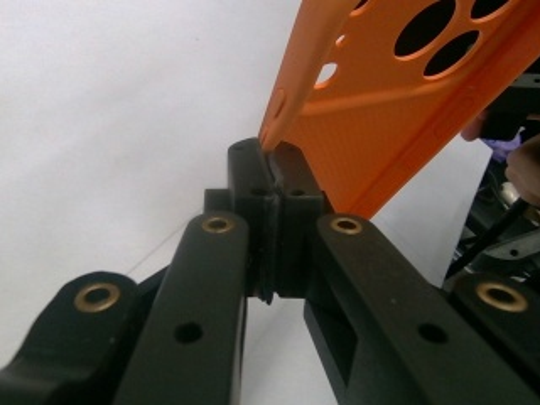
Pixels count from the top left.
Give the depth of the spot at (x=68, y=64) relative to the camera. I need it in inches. 10.8
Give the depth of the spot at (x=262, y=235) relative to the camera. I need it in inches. 3.6
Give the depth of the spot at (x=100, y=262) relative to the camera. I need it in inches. 8.6
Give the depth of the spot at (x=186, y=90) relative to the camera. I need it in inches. 12.6
